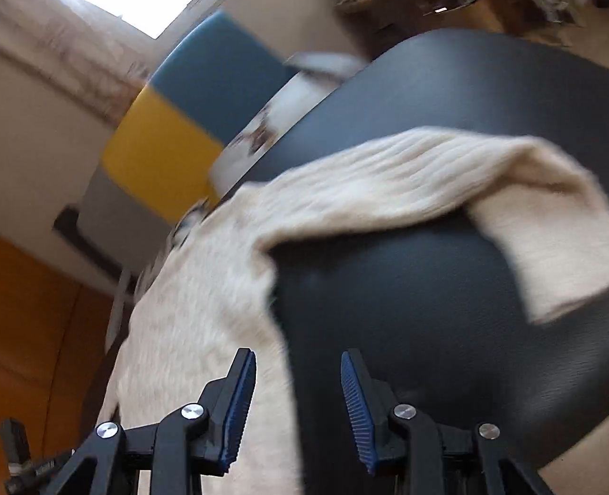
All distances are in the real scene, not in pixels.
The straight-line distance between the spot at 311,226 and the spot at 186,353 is 22.1 centimetres.
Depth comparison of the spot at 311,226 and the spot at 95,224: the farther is the spot at 95,224.
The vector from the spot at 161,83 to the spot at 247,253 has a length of 93.3 centimetres.
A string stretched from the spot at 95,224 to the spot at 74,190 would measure 26.2 centimetres.
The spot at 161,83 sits 86.2 centimetres from the camera.
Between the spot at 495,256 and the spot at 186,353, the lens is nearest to the spot at 495,256.
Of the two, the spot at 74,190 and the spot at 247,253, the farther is the spot at 74,190.
